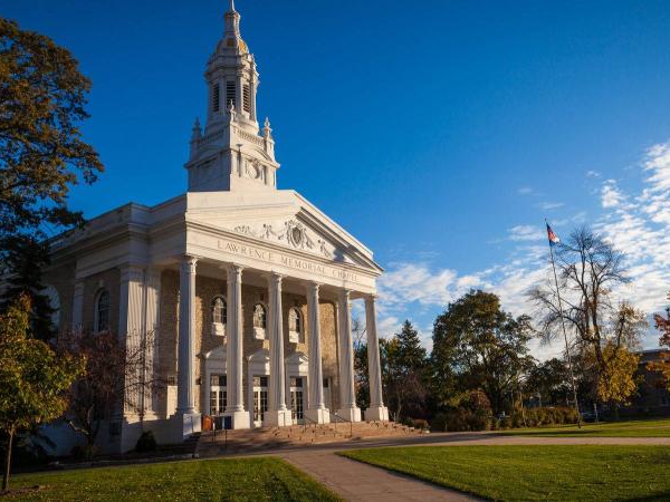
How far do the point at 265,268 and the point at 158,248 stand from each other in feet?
16.6

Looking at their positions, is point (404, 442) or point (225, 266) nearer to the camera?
point (404, 442)

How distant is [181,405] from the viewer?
24265 mm

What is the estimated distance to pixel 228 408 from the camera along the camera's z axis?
1014 inches

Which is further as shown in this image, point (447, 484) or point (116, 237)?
point (116, 237)

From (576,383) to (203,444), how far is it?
4275cm

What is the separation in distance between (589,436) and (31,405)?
60.4ft

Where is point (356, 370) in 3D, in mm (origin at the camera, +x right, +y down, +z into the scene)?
(1865, 10171, 51374)

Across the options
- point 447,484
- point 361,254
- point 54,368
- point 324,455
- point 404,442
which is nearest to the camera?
point 447,484

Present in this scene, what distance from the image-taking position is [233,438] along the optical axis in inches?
909

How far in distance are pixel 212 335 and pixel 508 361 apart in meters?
23.3

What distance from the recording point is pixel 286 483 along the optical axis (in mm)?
11565

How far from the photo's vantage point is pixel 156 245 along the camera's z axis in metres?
27.1

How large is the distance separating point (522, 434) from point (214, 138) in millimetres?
23515

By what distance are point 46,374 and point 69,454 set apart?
1264cm

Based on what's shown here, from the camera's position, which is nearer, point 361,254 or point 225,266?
point 225,266

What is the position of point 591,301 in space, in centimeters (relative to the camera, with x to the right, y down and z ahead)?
(1575, 312, 3664)

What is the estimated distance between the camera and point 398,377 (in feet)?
152

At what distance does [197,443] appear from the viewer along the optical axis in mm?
22123

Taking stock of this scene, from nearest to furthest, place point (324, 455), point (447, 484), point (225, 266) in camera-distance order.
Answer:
1. point (447, 484)
2. point (324, 455)
3. point (225, 266)

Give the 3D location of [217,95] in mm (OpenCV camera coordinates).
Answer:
(-7374, -9781, 38444)

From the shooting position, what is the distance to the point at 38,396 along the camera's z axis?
13650 millimetres

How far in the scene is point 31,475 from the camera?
16.2m
